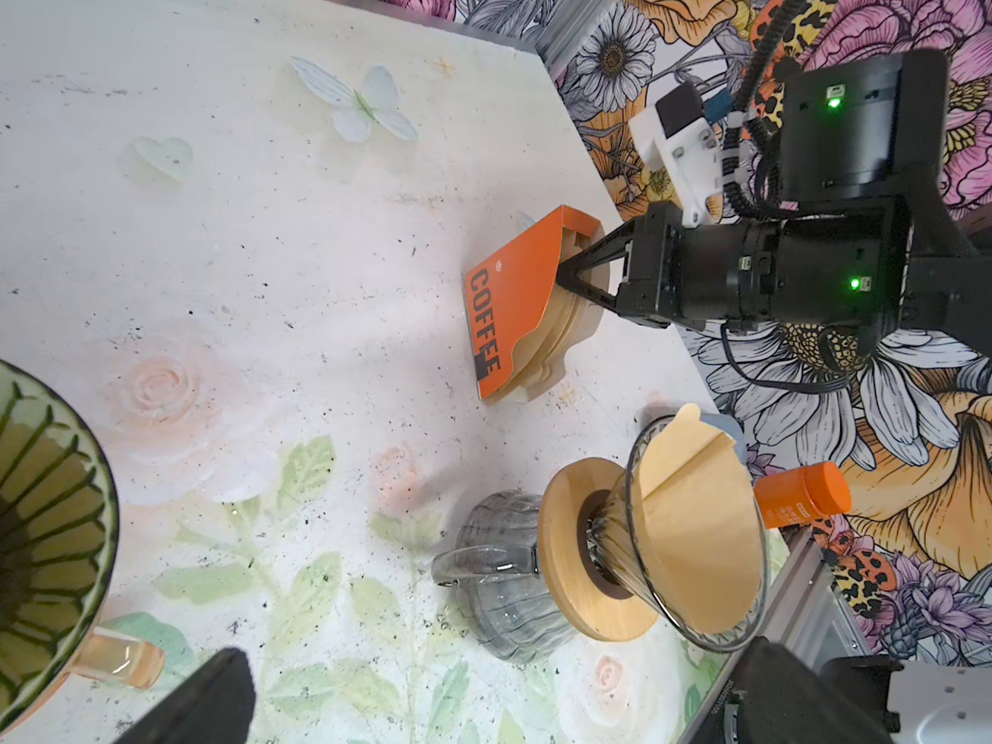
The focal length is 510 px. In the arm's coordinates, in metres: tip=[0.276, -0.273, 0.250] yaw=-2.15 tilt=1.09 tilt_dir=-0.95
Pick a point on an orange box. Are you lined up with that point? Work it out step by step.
Orange box: at (511, 304)
Where the gripper would land if it went straight down: (234, 693)
Error right in the picture ≈ 0.141 m
Error up in the picture ≈ 0.259 m
Picture right, in the arm's axes = (cos(yaw), sin(yaw)) = (cos(-2.15), sin(-2.15)) = (-0.547, -0.837)
Picture up, in the arm's axes = (-sin(yaw), cos(yaw)) = (0.837, -0.547)
Move = error right × picture right + error up × picture up = 0.141 × (-0.547, -0.837) + 0.259 × (0.837, -0.547) = (0.140, -0.260) m
Goal = tip + move = (0.276, -0.273) + (0.140, -0.260) = (0.416, -0.533) m
Length of the move = √(0.140² + (-0.260)²) = 0.295 m
Lined up (within 0.02 m)? 0.295 ≥ 0.02, so no
